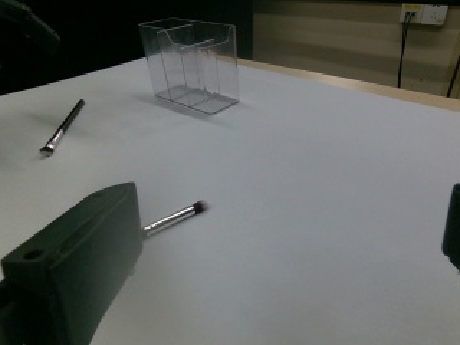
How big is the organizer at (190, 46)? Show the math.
Actual size ≈ 12.5 cm
Edge pixels: (187, 19), (191, 107)
Size in the image = √((191 - 187)² + (107 - 19)²) = 88 px
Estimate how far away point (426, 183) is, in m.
0.27
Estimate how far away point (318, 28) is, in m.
1.55
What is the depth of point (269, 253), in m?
0.21
